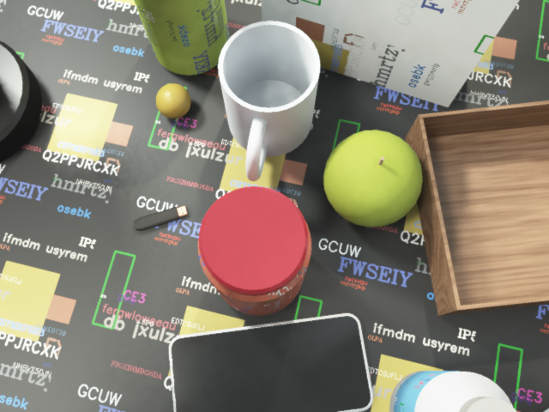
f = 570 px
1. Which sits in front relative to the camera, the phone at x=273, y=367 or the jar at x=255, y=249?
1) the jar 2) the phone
1)
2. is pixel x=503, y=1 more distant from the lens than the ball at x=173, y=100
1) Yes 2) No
2)
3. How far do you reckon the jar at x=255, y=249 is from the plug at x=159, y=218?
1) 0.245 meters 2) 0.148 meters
2)
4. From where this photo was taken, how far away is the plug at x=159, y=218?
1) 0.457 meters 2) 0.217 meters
1)
